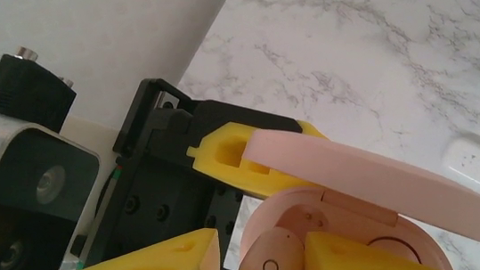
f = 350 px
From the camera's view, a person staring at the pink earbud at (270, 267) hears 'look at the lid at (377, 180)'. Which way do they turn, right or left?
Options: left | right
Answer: right
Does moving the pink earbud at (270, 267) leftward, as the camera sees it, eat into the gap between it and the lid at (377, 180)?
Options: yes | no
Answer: no
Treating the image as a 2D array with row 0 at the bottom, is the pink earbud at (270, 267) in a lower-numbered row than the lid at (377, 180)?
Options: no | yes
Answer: yes
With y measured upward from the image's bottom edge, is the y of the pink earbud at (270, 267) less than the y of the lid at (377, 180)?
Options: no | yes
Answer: yes
